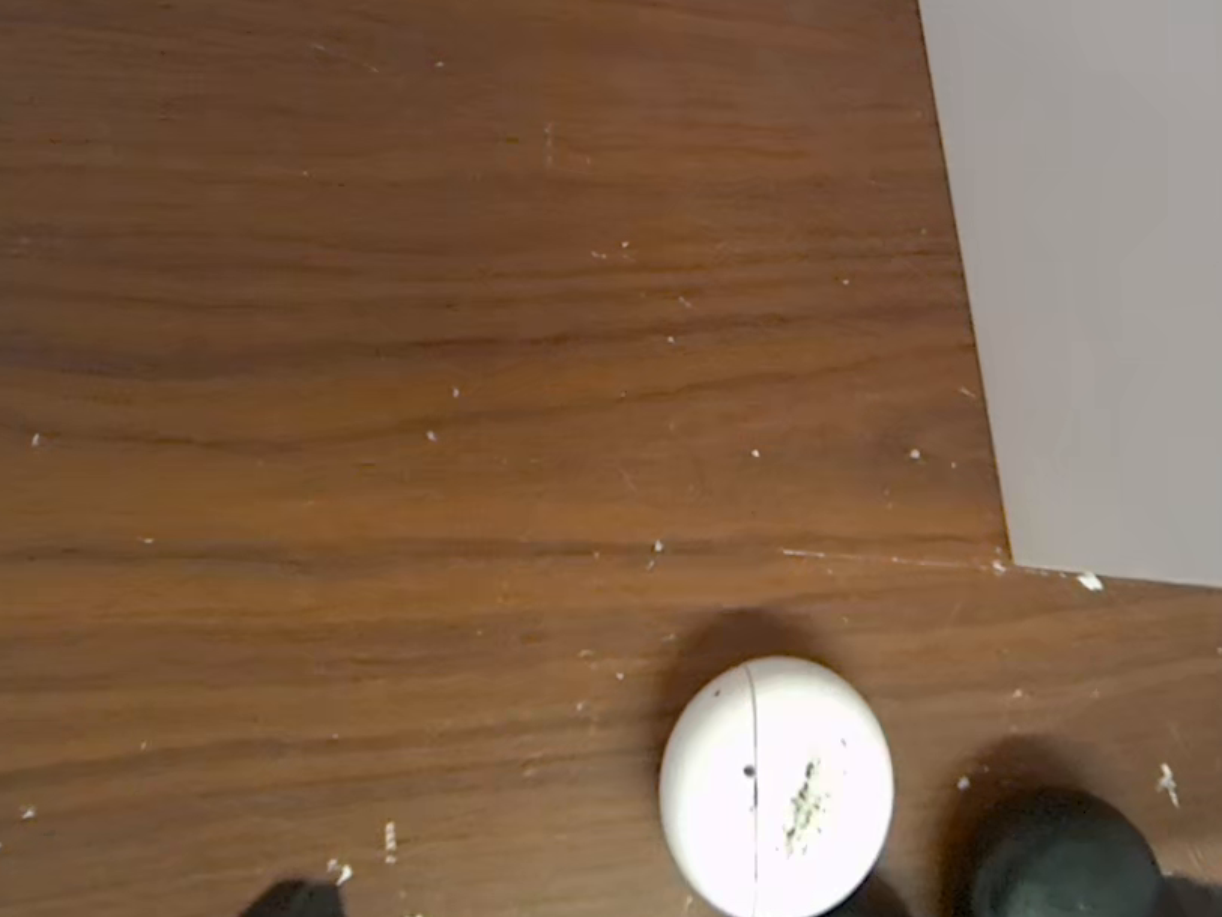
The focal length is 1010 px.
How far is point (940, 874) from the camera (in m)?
0.230
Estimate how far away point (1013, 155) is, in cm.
22.0
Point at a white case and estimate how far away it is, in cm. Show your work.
Pixel: (774, 789)
Edges: (659, 791), (895, 791)
Size in the image = 895 − 659 = 236 px
Physical size ≈ 4.9 cm
Distance from the camera = focal length × physical size ÷ size in the image = 1010 × 4.9 ÷ 236 = 21.0 cm
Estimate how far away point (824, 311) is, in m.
0.241
